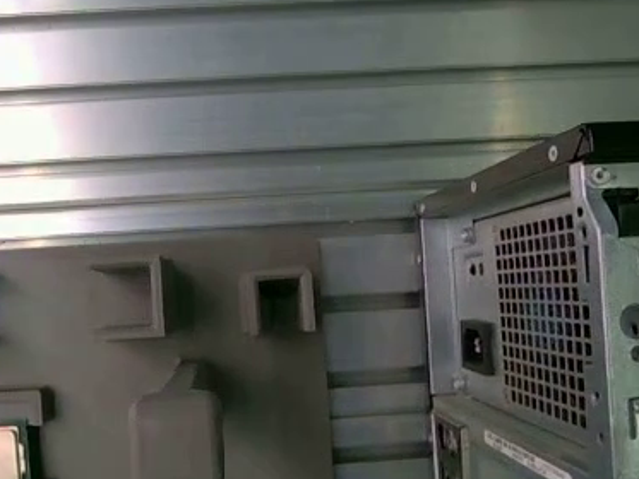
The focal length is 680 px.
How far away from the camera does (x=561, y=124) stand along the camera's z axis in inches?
15.25

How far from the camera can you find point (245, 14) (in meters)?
0.368

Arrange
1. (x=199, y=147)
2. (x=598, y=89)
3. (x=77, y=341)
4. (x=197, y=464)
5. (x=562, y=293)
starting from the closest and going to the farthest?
1. (x=197, y=464)
2. (x=562, y=293)
3. (x=77, y=341)
4. (x=199, y=147)
5. (x=598, y=89)

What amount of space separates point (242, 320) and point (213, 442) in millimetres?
144

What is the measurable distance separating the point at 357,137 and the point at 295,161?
3.6 centimetres

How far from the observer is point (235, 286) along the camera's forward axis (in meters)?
0.350

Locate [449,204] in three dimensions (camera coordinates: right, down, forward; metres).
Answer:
(0.058, -0.016, 0.319)

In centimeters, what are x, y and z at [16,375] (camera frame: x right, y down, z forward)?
(-15.5, 7.0, 32.9)

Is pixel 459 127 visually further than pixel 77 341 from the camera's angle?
Yes

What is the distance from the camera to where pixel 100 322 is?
337mm

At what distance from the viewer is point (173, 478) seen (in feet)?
0.663

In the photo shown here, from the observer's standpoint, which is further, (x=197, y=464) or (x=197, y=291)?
(x=197, y=291)

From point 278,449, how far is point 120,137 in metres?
0.183

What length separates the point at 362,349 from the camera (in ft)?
1.186

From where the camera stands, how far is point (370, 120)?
37.3cm

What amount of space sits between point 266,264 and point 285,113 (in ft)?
0.268

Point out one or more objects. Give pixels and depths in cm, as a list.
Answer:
- computer case [547,348]: 26.4 cm

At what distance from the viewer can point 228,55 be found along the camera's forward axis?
36.5 cm
